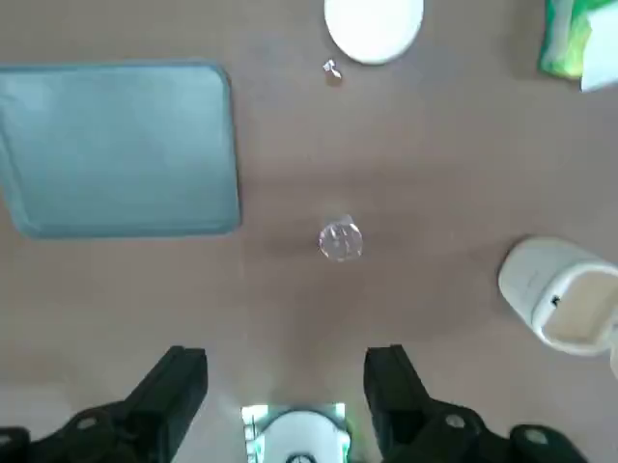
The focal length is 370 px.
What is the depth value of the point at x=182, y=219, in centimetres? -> About 58.3 centimetres
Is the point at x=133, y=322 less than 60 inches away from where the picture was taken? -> Yes
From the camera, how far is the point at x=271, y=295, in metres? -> About 0.636 metres
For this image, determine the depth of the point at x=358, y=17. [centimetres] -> About 48.8 centimetres
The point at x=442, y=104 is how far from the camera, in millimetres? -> About 534 millimetres
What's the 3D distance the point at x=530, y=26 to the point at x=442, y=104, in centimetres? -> About 14.8 centimetres
